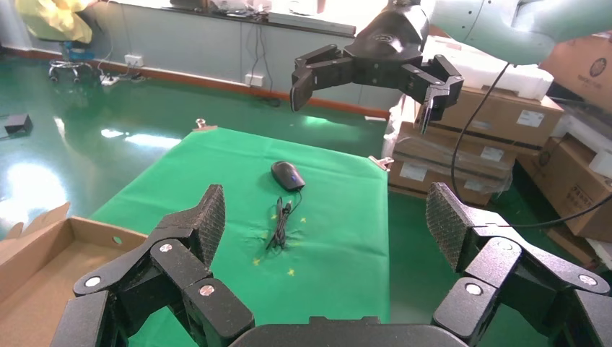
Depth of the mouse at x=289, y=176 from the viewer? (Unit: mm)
About 761 mm.
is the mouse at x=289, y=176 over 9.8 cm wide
no
